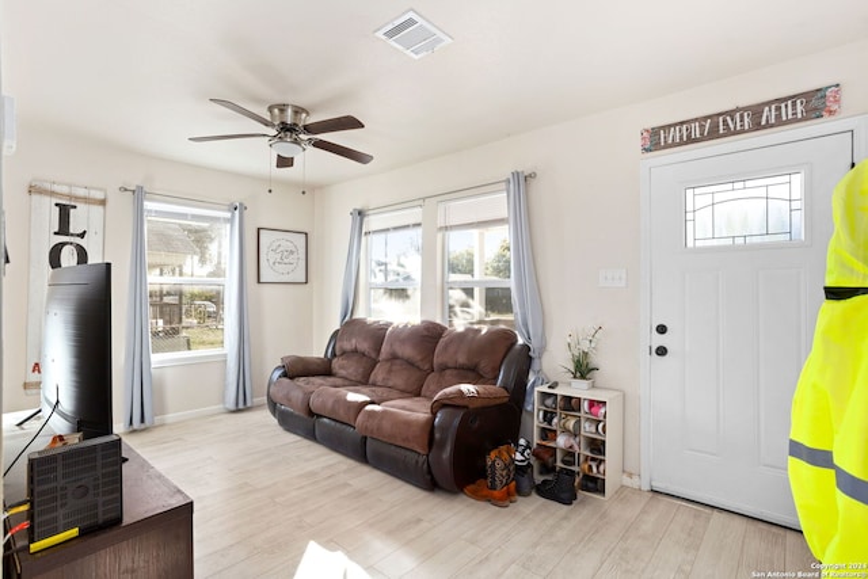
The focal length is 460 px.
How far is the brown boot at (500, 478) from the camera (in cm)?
283.6
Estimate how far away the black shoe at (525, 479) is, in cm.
293.6
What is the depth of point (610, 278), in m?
3.191
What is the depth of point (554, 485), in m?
2.871
